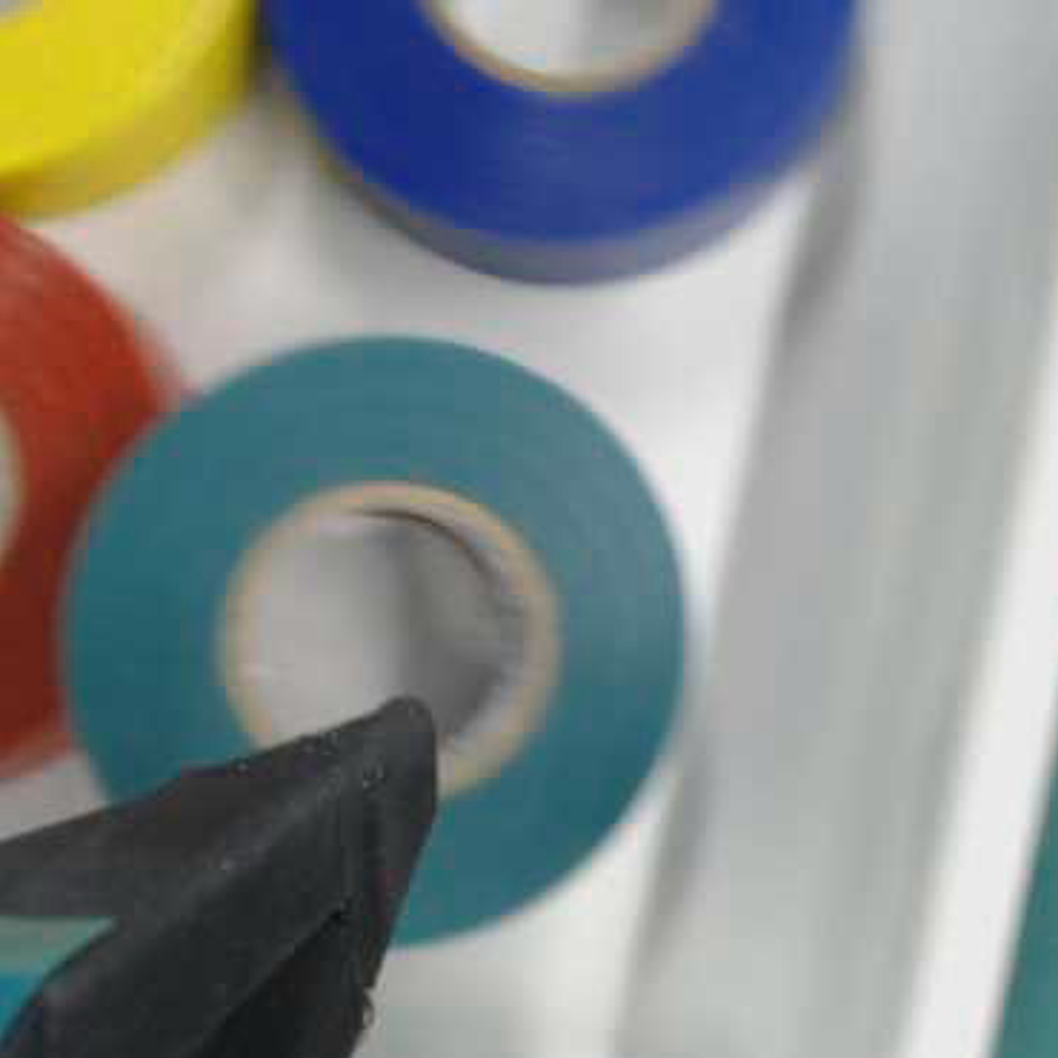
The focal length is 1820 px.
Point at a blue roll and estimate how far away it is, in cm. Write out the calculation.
Position in the image: (530, 178)
Edge pixels: (330, 141), (810, 141)
Apparent span = 810 - 330 = 480 px
Actual span: about 5.8 cm
Depth = focal length * actual span / apparent span = 1820 * 5.8 / 480 = 22.0 cm
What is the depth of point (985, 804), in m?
0.19
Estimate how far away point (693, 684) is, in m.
0.23
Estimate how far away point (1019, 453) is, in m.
0.20
